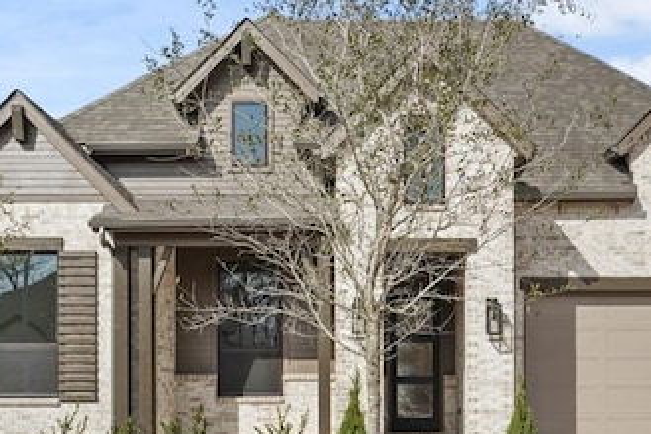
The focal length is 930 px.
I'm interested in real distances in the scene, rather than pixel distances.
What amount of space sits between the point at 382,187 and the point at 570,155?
960 centimetres

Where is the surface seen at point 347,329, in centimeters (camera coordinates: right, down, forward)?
(37, 187, 1544)

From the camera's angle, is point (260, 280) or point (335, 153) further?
point (260, 280)

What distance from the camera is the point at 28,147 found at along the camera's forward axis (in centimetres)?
1622

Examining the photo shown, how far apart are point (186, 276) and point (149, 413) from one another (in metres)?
2.65

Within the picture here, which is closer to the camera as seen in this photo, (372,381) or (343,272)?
(372,381)

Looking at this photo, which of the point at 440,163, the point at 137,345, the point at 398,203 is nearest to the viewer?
the point at 398,203

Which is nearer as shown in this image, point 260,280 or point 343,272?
point 343,272

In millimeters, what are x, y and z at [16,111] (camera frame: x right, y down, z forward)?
(-5123, -1745, 15994)

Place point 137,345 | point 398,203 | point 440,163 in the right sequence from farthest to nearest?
point 137,345, point 440,163, point 398,203

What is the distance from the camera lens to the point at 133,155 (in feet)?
56.1

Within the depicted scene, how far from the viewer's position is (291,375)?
1655 cm

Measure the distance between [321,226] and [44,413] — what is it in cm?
836

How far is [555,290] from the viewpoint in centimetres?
1613

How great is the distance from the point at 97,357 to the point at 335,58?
28.4 ft

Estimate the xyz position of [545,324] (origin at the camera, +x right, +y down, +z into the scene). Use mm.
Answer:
(3929, 1912, 16409)

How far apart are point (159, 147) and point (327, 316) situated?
18.4ft

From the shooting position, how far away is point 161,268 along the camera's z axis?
15747mm

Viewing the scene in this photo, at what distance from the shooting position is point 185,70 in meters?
19.3

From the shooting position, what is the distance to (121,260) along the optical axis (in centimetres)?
1574

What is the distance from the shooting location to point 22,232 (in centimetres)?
1598

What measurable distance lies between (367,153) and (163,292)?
8.52 m

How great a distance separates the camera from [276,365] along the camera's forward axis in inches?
658
